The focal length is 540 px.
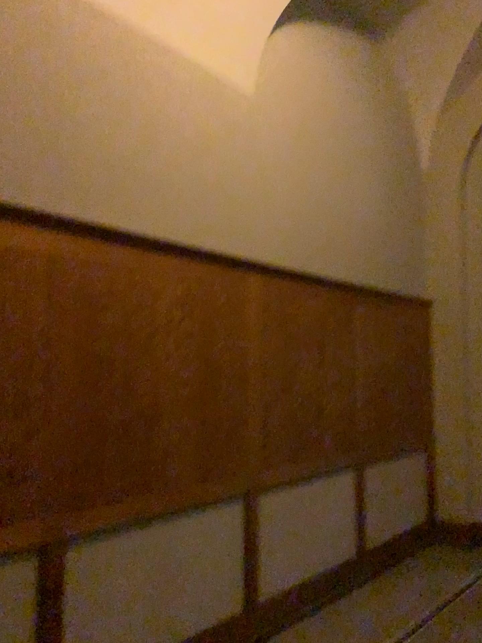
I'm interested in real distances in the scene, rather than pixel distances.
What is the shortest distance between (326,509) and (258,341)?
1.38 m

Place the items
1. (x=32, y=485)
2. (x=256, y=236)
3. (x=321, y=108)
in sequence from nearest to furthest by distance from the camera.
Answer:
(x=32, y=485) < (x=256, y=236) < (x=321, y=108)

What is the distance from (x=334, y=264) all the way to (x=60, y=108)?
2215mm

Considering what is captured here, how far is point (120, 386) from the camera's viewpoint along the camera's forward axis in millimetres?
2500

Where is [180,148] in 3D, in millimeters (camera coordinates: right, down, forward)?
(-320, -899, 2902)

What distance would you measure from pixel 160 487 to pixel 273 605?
1.20 meters

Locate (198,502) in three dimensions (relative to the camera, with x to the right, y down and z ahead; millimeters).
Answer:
(-221, 996, 2846)

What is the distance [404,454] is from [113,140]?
3.52m

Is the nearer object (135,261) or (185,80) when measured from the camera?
(135,261)

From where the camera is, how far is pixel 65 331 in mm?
2305

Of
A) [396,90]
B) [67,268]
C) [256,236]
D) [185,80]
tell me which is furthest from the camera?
[396,90]

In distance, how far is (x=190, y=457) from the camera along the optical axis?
9.22ft

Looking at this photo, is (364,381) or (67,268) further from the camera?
(364,381)

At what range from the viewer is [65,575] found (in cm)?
226

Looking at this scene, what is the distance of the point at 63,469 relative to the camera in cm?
227

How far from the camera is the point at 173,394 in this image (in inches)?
108

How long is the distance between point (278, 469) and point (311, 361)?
75 cm

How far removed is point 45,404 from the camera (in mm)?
2223

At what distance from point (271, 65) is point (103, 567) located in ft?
10.2

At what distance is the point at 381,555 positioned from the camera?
4.22 meters

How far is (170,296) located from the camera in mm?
2762

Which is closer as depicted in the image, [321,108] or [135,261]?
[135,261]

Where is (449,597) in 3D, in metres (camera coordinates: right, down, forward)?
(1.39, 1.88, 3.56)
